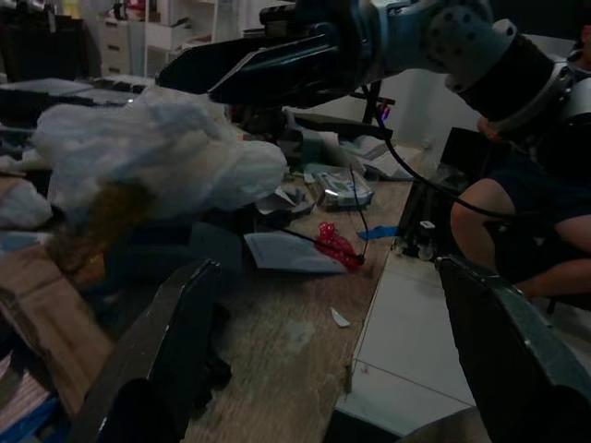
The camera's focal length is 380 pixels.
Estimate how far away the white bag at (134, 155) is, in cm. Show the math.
True span: about 16.1 cm
Edges: (52, 165), (255, 142)
Apparent span = sqrt((255 - 52)^2 + (165 - 142)^2) = 204 px
Distance = focal length * true span / apparent span = 380 * 16.1 / 204 = 30.0 cm
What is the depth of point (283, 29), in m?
0.256
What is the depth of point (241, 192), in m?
0.332
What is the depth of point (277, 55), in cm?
21.8
